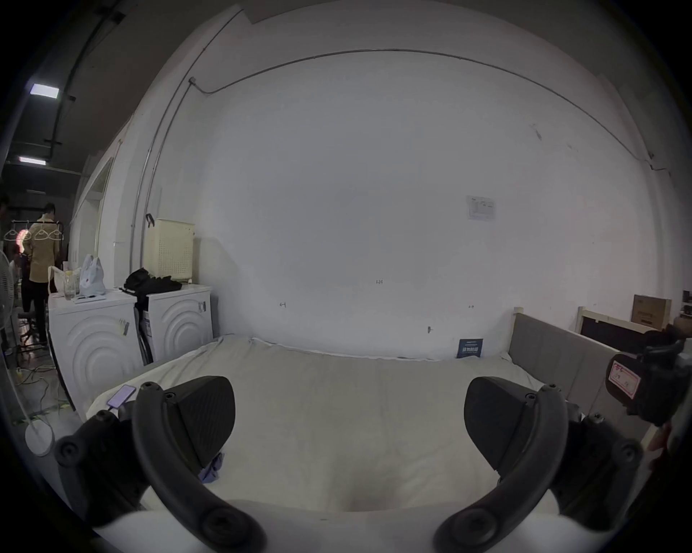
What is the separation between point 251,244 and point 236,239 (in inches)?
5.85

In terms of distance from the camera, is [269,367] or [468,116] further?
[468,116]

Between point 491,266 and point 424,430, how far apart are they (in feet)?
3.547

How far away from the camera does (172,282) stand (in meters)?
1.057

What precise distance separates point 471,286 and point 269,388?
1.278 m

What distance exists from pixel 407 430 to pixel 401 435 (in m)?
0.036

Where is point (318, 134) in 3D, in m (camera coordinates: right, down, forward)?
(-0.209, -1.057, 1.268)

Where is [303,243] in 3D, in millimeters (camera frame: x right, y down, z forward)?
(-283, -227, 1329)

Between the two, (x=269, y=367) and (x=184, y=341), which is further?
(x=184, y=341)

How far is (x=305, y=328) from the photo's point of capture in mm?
1351

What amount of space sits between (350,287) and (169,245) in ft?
4.473

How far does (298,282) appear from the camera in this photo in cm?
134.8

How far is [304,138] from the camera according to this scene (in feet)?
4.221

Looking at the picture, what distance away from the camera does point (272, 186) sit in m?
1.348

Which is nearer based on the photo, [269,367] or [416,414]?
[416,414]

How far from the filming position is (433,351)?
1.215 metres

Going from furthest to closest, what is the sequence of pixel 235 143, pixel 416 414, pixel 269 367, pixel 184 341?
pixel 235 143 > pixel 184 341 > pixel 269 367 > pixel 416 414

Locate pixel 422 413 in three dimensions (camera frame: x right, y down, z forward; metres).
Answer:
(0.292, 0.522, 0.642)

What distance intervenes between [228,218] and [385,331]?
1458mm

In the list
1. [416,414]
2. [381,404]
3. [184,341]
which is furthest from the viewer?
[184,341]

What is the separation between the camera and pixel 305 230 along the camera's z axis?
52.07 inches

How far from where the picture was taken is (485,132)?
41.89 inches

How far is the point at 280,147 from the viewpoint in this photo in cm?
132.1
